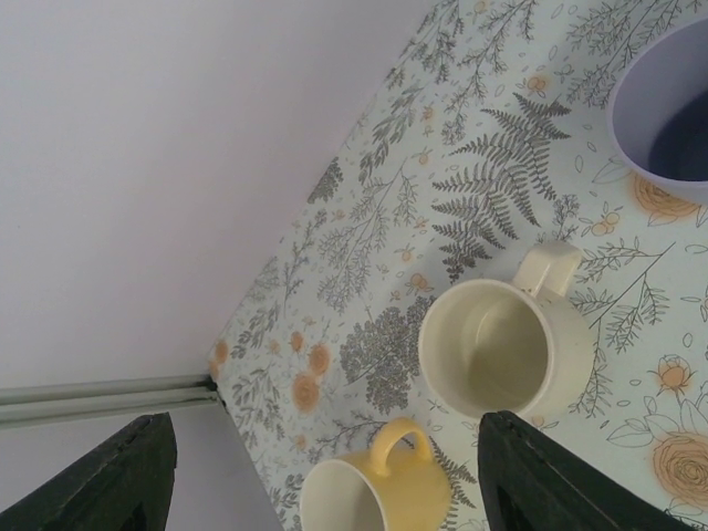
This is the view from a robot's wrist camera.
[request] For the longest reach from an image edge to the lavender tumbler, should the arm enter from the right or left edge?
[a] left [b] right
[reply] a
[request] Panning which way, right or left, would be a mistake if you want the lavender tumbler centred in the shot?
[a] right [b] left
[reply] b
